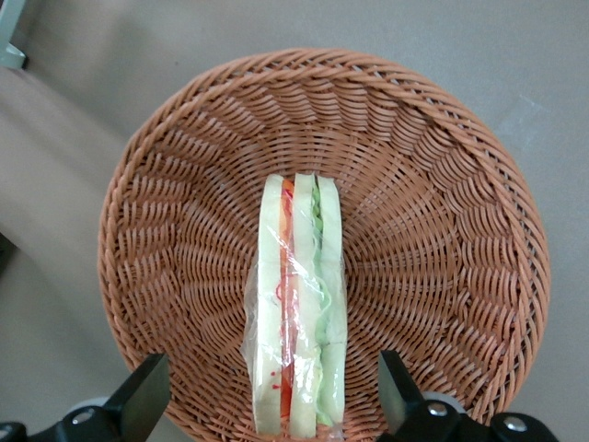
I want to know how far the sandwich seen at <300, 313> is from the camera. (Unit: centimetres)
Roughly 18.1 centimetres from the viewpoint.
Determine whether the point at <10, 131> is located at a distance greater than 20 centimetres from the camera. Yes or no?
yes
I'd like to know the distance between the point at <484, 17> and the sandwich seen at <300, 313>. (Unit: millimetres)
I'd say 222 millimetres.
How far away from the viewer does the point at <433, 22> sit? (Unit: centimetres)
Looks like 23.6 centimetres.
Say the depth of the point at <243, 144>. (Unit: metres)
I'd estimate 0.264 metres.
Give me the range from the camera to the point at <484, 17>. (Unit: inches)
The point at <484, 17> sits about 9.1 inches away.
